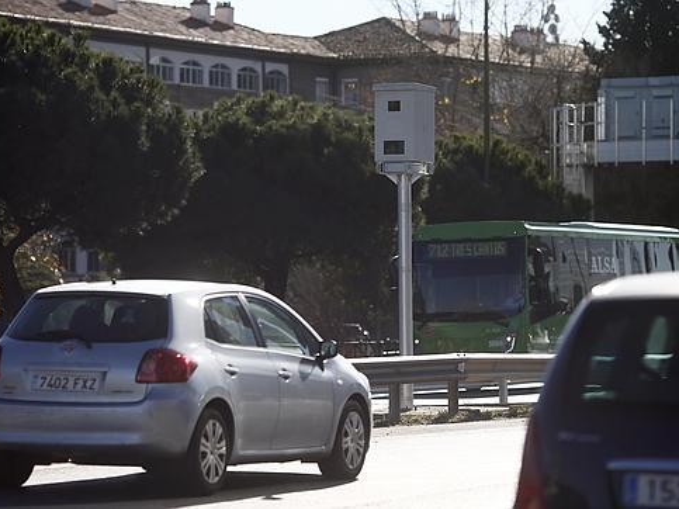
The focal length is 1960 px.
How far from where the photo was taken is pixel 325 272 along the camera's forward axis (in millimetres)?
64627

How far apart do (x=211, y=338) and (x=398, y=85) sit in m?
12.6

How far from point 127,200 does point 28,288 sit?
14.3 metres

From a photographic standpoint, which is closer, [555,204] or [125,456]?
[125,456]

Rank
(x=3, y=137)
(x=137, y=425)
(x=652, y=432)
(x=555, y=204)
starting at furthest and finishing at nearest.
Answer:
(x=555, y=204) → (x=3, y=137) → (x=137, y=425) → (x=652, y=432)

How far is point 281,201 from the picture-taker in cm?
5619

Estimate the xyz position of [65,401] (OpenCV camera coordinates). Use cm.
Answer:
(-181, 97, 1292)

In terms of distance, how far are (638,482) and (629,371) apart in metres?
0.72

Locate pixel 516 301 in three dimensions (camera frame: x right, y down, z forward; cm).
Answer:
(339, 90, 3749)

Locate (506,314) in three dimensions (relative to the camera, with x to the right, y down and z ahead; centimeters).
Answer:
(322, 115, 3764)

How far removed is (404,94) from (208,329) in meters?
12.7

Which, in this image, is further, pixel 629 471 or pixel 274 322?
pixel 274 322

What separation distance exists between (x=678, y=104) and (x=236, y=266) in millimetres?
13753

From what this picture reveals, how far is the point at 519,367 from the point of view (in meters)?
27.4

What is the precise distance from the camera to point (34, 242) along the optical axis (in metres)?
59.1

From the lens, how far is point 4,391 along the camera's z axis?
517 inches

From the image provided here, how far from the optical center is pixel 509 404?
2880cm

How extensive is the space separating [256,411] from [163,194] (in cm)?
3567

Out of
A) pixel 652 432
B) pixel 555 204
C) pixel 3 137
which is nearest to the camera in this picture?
pixel 652 432

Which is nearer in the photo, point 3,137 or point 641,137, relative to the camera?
point 3,137

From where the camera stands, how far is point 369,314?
64872 mm

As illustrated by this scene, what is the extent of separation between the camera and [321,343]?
14.8m

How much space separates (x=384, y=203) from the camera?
57651mm
